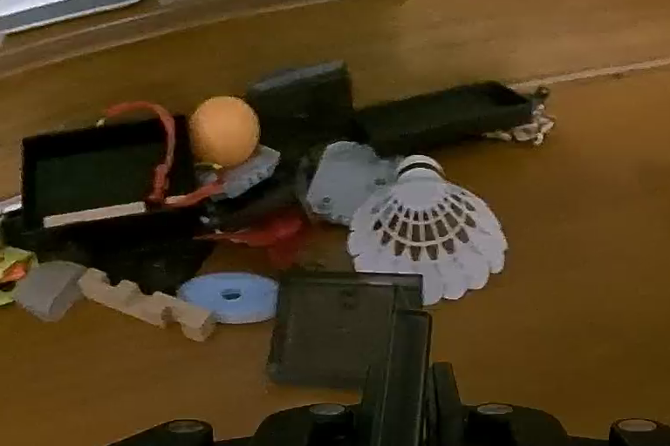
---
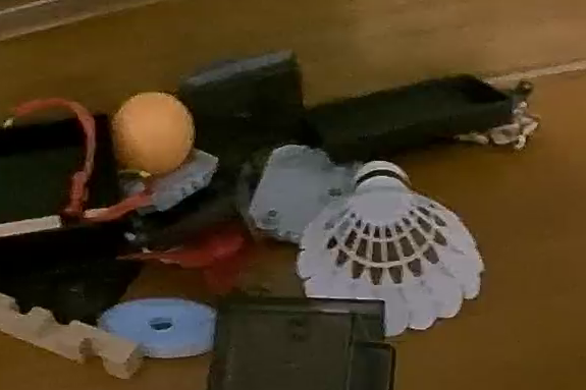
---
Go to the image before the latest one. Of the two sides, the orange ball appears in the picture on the left.
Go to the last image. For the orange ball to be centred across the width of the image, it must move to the right.
